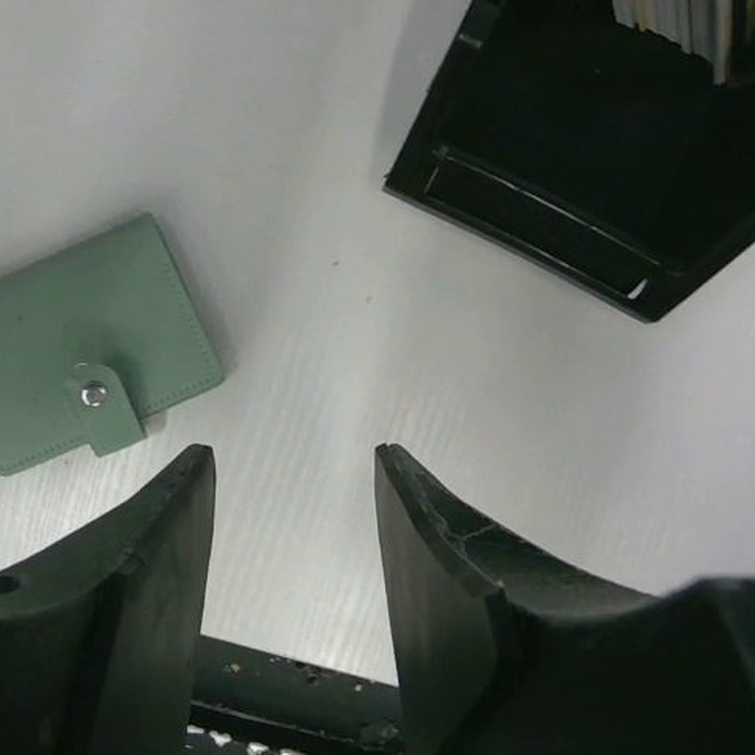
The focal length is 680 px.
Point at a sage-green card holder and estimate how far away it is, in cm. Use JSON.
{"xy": [69, 346], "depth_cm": 27.5}
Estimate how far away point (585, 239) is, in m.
0.251
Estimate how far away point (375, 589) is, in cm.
29.9
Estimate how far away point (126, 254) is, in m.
0.272
